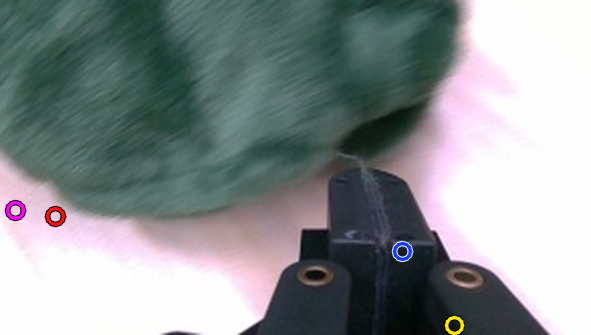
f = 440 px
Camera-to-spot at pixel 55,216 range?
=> approximately 16.4 cm
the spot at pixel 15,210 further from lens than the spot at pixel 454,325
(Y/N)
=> Y
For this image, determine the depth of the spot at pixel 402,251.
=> approximately 7.4 cm
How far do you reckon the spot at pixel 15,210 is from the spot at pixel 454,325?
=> approximately 16.7 cm
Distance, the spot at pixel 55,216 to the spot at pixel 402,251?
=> approximately 13.9 cm
